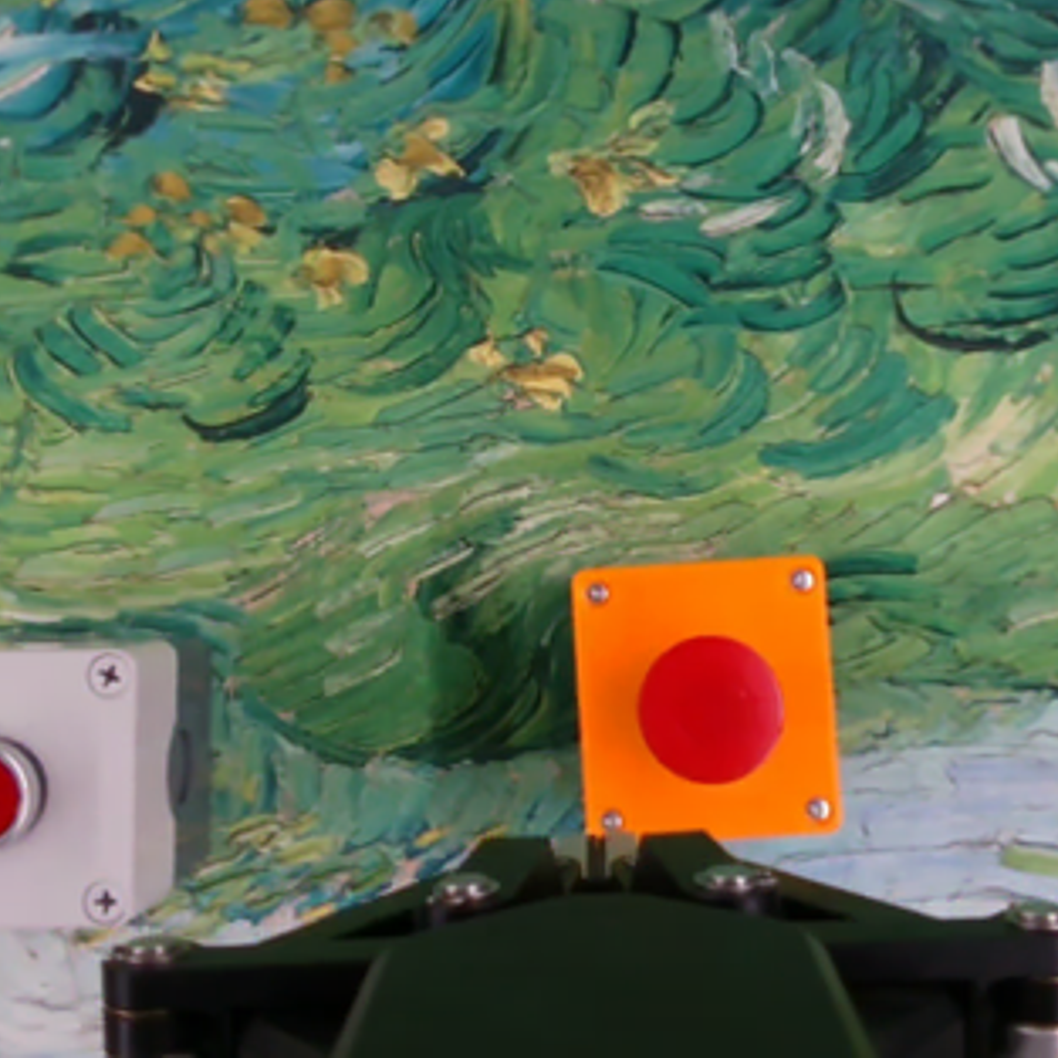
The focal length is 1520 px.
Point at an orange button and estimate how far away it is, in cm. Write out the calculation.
Pixel: (704, 701)
Edges: (581, 708), (834, 695)
Size in pixels = sqrt((834 - 581)**2 + (708 - 695)**2) = 253 px
True size ~ 7.1 cm
Distance = focal length * true size / size in pixels = 1520 * 7.1 / 253 = 42.7 cm
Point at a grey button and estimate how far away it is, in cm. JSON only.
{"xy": [15, 789], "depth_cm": 40.1}
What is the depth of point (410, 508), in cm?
49.9
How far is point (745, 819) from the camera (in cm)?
42.8
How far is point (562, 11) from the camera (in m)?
0.508
